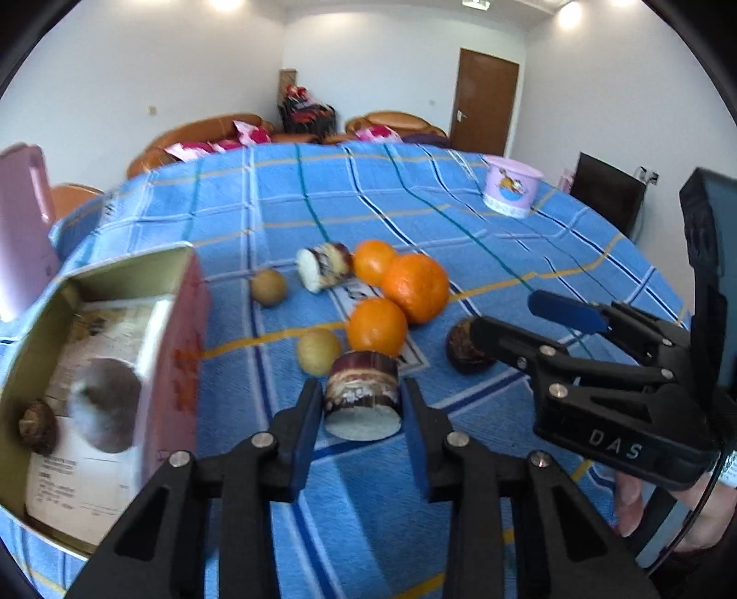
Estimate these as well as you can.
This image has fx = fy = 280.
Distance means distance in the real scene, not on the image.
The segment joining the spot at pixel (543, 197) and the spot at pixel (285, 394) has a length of five hundred twenty-one millimetres.
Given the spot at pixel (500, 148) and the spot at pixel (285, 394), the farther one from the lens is the spot at pixel (500, 148).
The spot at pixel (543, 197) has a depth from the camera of four hundred one millimetres.
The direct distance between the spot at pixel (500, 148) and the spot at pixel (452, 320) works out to four thousand four hundred ninety-two millimetres.
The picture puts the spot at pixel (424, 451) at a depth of seventy-five millimetres.
